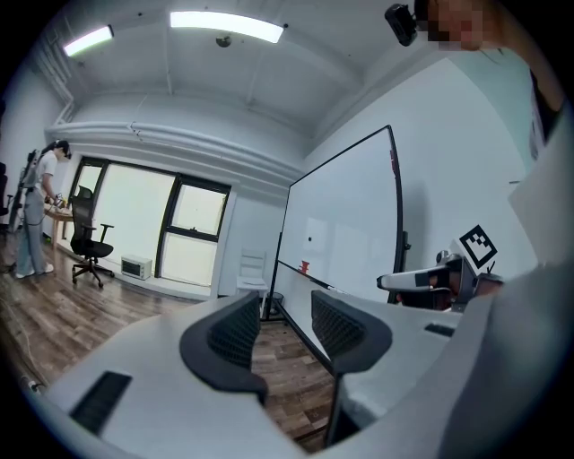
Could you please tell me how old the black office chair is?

The photo can't show its age.

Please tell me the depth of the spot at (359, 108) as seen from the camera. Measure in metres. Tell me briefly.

The spot at (359, 108) lies at roughly 1.33 m from the camera.

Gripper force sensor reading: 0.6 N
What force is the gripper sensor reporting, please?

0.6 N

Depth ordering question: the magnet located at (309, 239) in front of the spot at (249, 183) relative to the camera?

Yes

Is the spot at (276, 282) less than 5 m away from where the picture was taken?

Yes

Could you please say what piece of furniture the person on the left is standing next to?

A desk, with a black office chair nearby.

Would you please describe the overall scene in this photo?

This is a wide, fisheye view of a bright room with a wood-look floor, white walls and ceiling lights. A large whiteboard stands near the middle, with dark-framed windows and an office chair further to the left. Dark gripper jaws are in the foreground, and people are partly visible at the left and upper right.

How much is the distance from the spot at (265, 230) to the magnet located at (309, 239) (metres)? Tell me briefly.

distance from the spot at (265, 230) to the magnet located at (309, 239) is roughly 1.18 m

